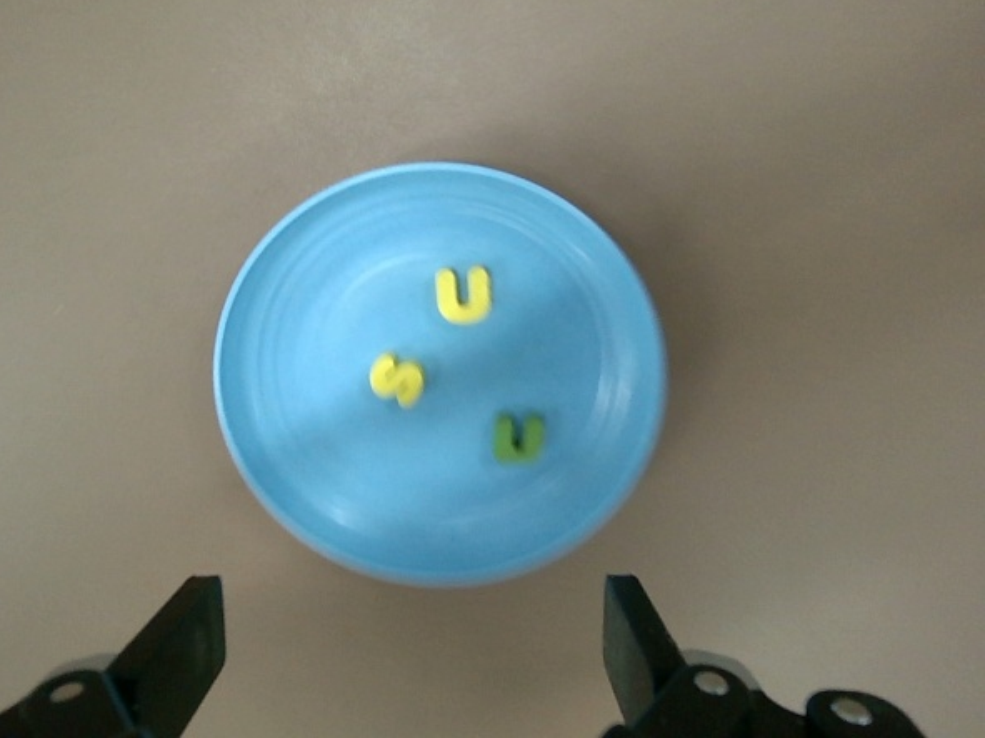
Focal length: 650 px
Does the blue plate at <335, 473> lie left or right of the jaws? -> Left
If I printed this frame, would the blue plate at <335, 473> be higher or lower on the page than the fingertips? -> Higher
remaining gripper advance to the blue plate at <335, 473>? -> Approximately 5.9 in
